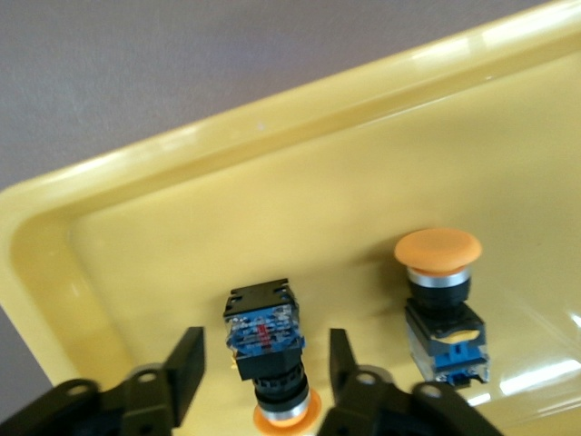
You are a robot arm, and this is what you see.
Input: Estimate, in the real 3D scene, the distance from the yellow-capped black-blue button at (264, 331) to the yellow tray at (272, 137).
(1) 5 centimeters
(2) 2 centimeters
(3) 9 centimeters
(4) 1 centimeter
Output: (3) 9 centimeters
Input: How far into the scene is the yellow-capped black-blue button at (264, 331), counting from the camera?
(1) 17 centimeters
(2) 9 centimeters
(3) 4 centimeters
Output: (1) 17 centimeters
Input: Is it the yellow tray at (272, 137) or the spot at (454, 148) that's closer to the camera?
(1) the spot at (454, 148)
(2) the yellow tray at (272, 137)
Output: (2) the yellow tray at (272, 137)
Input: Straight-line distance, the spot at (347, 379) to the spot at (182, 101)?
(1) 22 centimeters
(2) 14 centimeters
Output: (2) 14 centimeters
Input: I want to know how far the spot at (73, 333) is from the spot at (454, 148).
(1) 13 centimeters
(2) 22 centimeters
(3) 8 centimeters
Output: (2) 22 centimeters
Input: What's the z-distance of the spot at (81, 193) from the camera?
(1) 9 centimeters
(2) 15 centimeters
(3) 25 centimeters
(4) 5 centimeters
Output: (2) 15 centimeters
